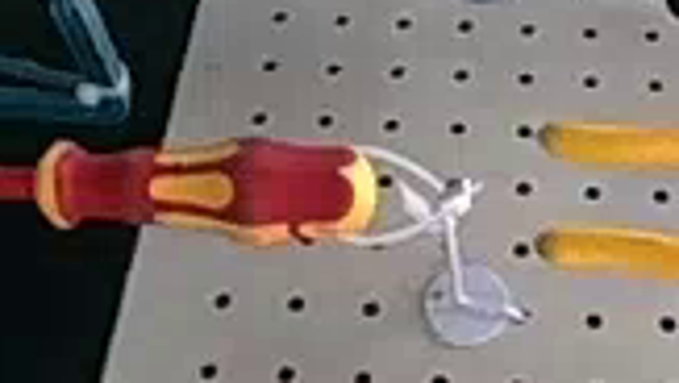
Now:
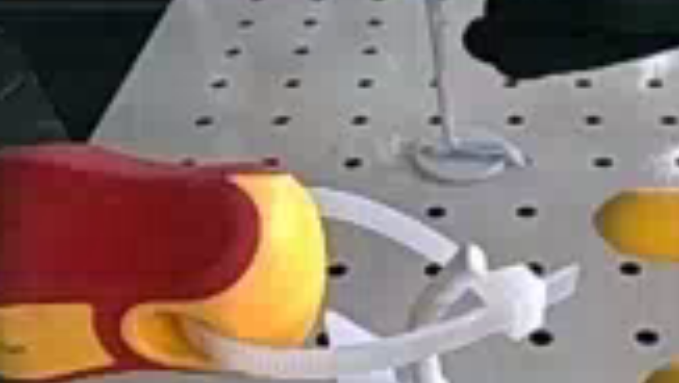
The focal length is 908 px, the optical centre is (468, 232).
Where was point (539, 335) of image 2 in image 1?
[524, 129]
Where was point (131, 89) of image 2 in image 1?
out of view
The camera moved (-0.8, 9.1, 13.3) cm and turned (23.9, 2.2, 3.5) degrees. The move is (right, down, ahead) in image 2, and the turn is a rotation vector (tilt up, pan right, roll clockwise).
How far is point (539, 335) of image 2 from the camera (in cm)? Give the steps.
Same point in image 1: (524, 129)
Lens distortion: small
Without the rotation = (524, 129) rotated by (-23.9, -2.2, -3.5) degrees = (496, 514)
Parallax in y = 514 - 335 = 179 px
Pixels from centre = 514 - 232 = 282 px
Depth = (focal length * move down - pixels from centre * move ahead) / parallax = (908 * 9.1 - 282 * 13.3) / 179 = (8262.8 - 3750.6) / 179 = 4512.2 / 179 = 25.2 cm
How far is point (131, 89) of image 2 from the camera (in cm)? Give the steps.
Same point in image 1: out of view, so can't triangulate
Estimated depth: about 35.5 cm
